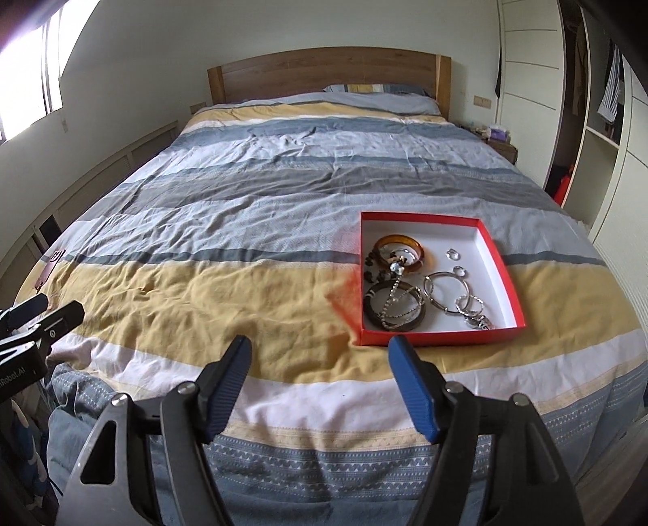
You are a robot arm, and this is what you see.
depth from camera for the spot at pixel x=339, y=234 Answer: Its depth is about 0.397 meters.
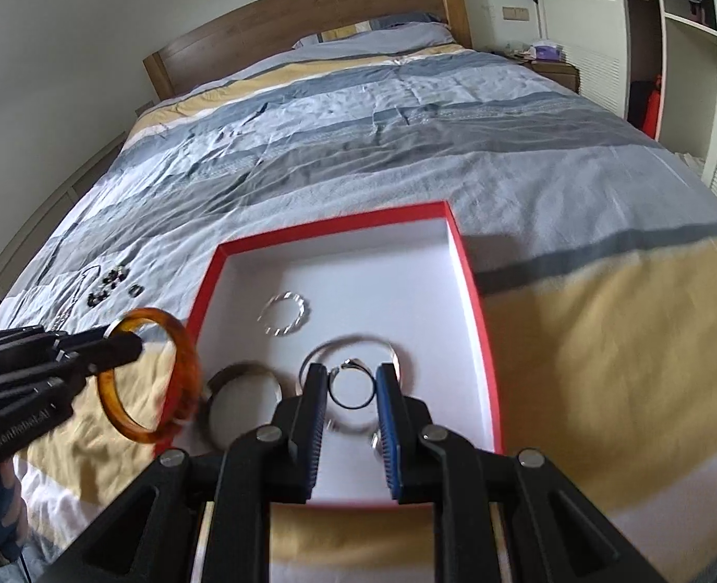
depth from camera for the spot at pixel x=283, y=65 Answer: Its depth is about 1.137 meters.
